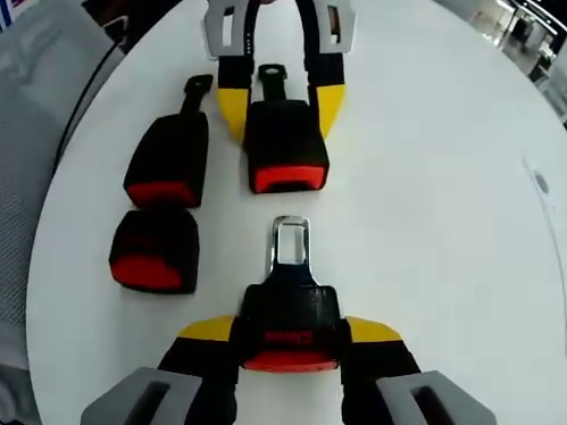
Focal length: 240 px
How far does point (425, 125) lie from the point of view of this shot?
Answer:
Point (425, 125) sits about 21.1 centimeters away.
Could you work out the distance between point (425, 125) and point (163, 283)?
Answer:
It's about 27.0 centimeters.
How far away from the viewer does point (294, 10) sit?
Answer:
About 34.4 centimeters from the camera.
